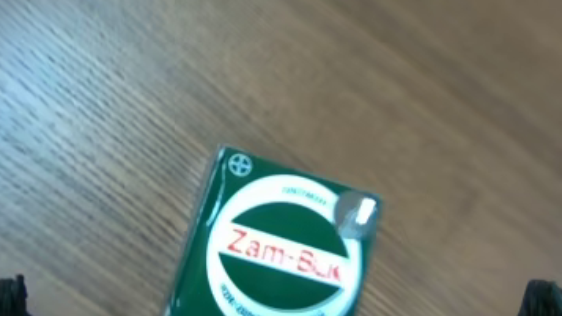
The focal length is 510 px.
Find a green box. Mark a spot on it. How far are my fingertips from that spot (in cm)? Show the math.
Where the fingertips would meet: pixel (271, 306), depth ≈ 9.5 cm
Green box: pixel (284, 227), depth ≈ 17.1 cm
Ahead = object depth - fingertip depth = 17.1 - 9.5 = 7.6 cm
Right of the fingertips ≈ 0.4 cm
Down from the fingertips ≈ 0.0 cm
Straight-line distance = sqrt(ahead^2 + right^2 + down^2) = sqrt(7.6^2 + 0.4^2 + 0.0^2) = 7.6 cm
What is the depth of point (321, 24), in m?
0.22
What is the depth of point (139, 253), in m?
0.18
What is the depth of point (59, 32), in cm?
19.4
